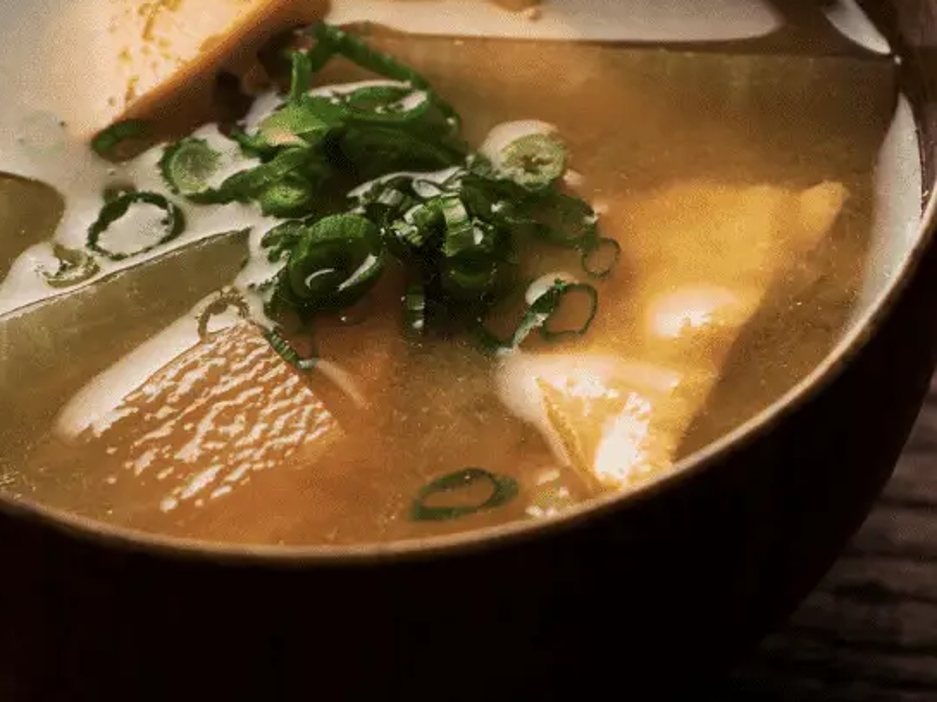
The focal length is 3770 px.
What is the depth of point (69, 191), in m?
0.345
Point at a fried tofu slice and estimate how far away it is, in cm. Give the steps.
Position in the image: (676, 317)
Edges: (569, 460), (777, 188)
Span in the image = √((777 - 569)² + (460 - 188)²) = 342 px
Real span ≈ 3.0 cm
Depth = focal length · real span / span in the image = 3770 · 3.0 / 342 = 33.1 cm
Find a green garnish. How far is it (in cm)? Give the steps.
Position in the image: (381, 214)
Edges: (123, 123), (595, 301)
Span in the image = √((595 - 123)² + (301 - 123)²) = 504 px
Real span ≈ 4.5 cm
Depth = focal length · real span / span in the image = 3770 · 4.5 / 504 = 33.7 cm
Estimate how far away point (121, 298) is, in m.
0.333
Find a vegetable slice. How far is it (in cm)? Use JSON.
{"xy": [40, 355], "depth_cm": 32.8}
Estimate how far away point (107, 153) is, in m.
0.348
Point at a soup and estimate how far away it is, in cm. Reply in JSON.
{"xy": [348, 178], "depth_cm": 34.2}
